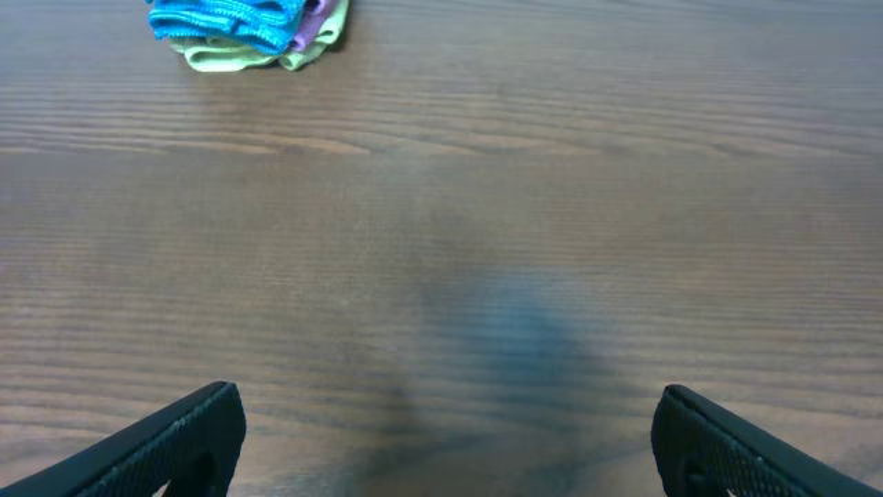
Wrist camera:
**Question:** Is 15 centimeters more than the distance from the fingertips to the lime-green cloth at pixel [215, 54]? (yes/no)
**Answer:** no

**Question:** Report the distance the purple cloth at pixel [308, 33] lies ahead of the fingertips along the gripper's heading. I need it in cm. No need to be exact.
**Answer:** 32

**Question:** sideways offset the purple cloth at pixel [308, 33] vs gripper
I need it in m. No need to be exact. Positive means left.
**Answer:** 0.11

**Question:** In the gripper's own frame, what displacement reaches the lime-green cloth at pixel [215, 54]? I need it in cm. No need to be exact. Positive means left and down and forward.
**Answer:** (18, -6, 30)

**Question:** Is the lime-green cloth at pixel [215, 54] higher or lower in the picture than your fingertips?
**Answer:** higher

